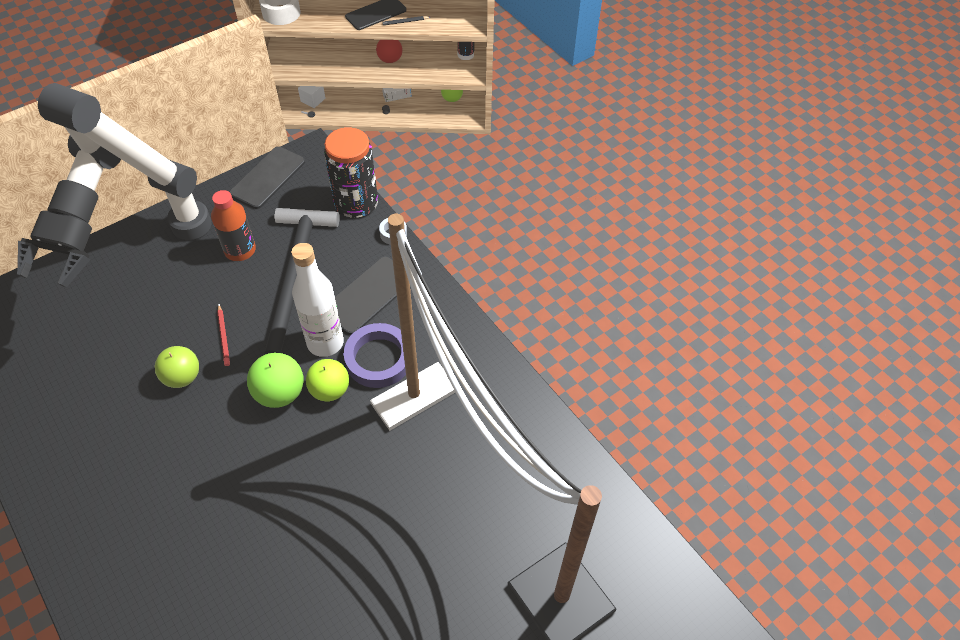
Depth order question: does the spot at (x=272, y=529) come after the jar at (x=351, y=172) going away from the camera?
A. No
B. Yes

A

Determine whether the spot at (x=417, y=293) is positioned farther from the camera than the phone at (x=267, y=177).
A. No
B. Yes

A

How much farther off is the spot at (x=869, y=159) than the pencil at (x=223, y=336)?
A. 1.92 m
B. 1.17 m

B

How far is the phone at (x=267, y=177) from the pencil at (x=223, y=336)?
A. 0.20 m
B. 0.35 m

B

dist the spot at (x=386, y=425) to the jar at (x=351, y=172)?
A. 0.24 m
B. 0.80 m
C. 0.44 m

C

